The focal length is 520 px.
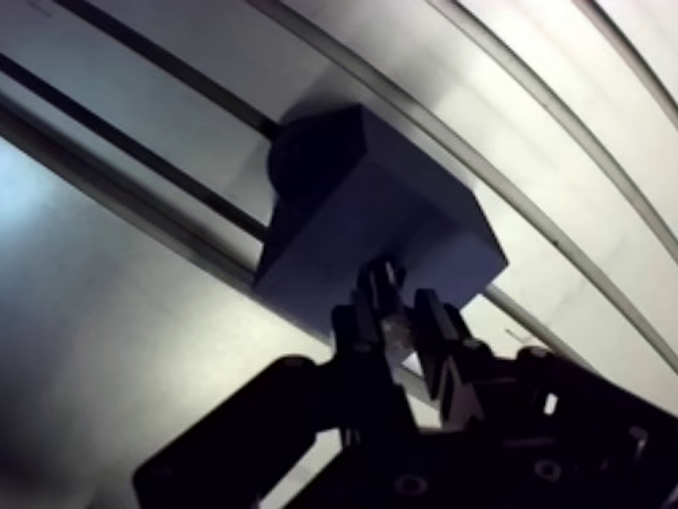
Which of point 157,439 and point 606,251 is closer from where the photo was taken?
point 606,251

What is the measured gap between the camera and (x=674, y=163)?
0.246 meters

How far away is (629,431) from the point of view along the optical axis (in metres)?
0.102

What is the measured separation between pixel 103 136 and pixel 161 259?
0.073 meters

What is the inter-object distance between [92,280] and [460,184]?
0.210 m

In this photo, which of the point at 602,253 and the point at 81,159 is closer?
the point at 81,159

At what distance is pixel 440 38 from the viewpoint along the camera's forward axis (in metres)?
0.220

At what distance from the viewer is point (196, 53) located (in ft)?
0.732

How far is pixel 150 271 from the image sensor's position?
273 mm

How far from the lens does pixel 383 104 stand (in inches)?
9.34

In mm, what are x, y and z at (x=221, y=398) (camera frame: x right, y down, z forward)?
(-76, 95, 325)

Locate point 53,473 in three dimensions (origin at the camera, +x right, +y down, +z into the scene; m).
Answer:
(-0.255, 0.199, 0.388)

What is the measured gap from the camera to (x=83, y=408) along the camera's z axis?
337 millimetres

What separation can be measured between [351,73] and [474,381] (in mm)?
163

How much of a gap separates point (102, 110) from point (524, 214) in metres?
0.230

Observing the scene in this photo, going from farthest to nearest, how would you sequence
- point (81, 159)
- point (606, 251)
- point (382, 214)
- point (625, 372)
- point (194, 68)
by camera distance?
point (625, 372) → point (606, 251) → point (81, 159) → point (194, 68) → point (382, 214)

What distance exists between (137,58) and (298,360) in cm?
17.5

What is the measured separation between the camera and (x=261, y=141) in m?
0.246

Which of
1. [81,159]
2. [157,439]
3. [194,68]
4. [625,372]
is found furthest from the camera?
[157,439]

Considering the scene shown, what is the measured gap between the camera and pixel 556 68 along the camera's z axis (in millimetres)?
224

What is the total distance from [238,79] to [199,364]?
175 millimetres

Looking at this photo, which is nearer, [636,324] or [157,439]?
[636,324]

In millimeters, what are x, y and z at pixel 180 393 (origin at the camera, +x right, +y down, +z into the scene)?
(-104, 92, 323)
